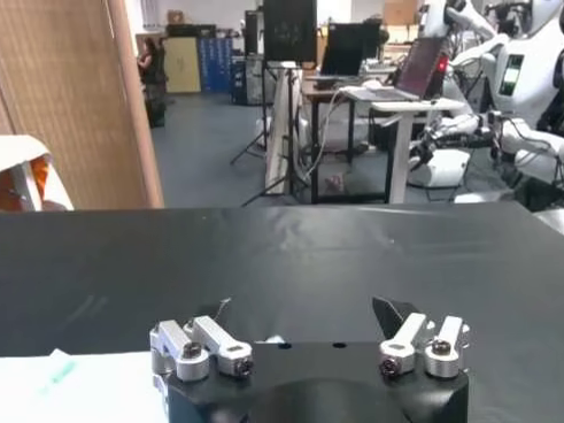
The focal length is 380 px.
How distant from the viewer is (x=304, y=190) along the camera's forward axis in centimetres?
260.9

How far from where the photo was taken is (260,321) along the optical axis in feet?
1.253

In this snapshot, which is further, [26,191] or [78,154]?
[78,154]

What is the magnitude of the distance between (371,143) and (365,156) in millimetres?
345

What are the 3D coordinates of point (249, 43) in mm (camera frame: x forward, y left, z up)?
(2967, 252, 1314)

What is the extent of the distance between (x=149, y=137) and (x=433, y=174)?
6.570 ft

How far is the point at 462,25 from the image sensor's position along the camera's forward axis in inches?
92.36

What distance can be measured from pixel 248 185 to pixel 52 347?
2649mm

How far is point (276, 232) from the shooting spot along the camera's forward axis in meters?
0.546

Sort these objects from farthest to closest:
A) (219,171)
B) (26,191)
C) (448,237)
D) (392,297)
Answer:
1. (219,171)
2. (26,191)
3. (448,237)
4. (392,297)

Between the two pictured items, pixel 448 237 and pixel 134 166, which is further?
pixel 134 166

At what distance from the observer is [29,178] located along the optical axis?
3.852ft

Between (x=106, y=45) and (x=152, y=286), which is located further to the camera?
(x=106, y=45)

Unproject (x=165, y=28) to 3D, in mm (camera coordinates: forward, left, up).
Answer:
(6216, 1902, 2997)

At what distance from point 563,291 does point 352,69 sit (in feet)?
9.550

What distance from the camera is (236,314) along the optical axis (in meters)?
0.392

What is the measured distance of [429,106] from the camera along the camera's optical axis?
142.5 cm

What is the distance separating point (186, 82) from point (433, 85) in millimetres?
5747

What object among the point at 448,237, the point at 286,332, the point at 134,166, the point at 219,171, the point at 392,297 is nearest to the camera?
the point at 286,332

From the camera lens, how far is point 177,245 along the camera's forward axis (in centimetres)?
52.3

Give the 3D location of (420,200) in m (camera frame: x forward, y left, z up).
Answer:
(2.590, -0.957, 0.075)

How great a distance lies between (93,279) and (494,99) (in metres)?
1.777

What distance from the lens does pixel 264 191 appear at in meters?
2.579
